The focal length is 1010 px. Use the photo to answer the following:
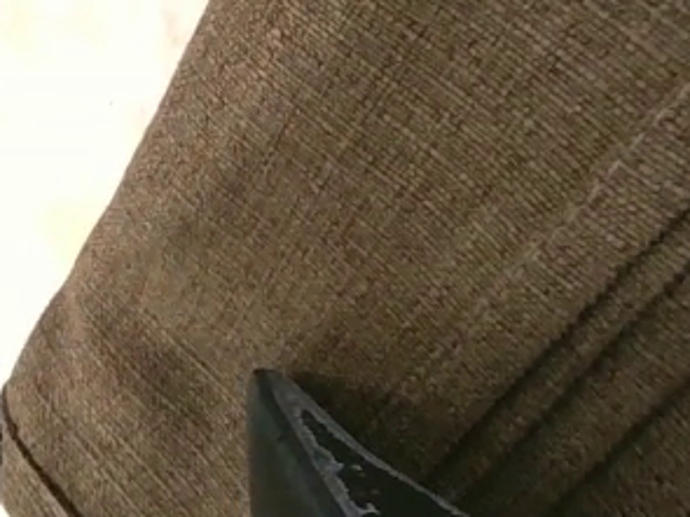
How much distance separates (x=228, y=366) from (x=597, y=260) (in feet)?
0.191

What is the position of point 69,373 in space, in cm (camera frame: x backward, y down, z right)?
(-16.8, 2.0, -4.7)

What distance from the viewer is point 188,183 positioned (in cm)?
14.8

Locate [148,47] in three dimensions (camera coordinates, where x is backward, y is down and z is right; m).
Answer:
(-0.172, -0.036, -0.034)

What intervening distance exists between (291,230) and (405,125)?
0.023 m

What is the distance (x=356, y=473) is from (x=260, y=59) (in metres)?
0.060

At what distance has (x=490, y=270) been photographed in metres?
0.124

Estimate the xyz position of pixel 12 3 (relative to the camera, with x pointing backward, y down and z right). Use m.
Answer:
(-0.196, -0.052, -0.067)

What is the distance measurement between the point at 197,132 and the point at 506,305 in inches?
2.01

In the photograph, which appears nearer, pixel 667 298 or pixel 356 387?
pixel 667 298

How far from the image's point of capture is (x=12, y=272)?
206 mm

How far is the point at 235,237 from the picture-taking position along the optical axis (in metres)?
0.145

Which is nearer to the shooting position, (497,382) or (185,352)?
(497,382)

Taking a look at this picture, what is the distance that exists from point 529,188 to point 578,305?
0.046ft

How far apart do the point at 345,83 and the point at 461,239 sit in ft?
0.081

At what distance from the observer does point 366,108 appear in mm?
130

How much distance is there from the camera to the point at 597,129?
0.116m

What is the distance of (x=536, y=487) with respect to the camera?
4.94 inches

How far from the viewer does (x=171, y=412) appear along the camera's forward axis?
0.157 meters

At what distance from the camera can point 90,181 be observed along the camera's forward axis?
0.186 meters

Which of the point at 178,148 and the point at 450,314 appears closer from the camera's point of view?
the point at 450,314
